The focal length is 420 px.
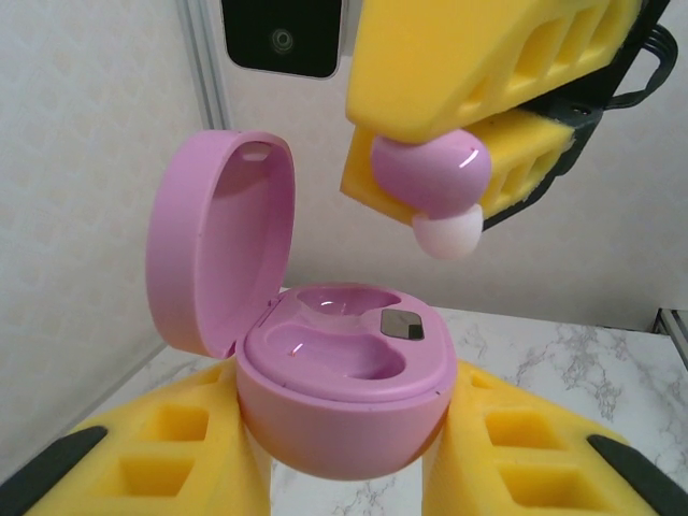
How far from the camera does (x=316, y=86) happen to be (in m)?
0.667

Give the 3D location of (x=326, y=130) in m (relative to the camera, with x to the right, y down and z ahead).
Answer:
(-0.026, -0.210, 0.694)

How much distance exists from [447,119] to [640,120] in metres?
0.616

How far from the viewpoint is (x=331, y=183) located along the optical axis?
0.735 metres

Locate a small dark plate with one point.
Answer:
(401, 324)

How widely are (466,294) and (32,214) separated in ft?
2.087

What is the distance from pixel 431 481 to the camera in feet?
0.234

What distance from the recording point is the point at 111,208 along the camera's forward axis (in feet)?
1.869

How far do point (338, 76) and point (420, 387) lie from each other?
659 mm

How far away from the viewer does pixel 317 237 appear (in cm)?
79.3

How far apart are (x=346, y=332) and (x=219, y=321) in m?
0.024

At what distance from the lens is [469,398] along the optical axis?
69 millimetres

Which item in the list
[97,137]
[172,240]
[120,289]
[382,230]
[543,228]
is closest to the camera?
[172,240]

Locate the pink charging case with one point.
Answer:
(344, 375)

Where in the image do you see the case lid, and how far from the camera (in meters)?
(220, 242), 0.083 meters

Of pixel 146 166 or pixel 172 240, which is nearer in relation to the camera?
pixel 172 240

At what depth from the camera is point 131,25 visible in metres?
0.571

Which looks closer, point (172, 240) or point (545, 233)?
point (172, 240)

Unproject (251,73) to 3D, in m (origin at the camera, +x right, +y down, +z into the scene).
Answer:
(-0.151, -0.305, 0.694)

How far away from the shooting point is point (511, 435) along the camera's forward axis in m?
0.067
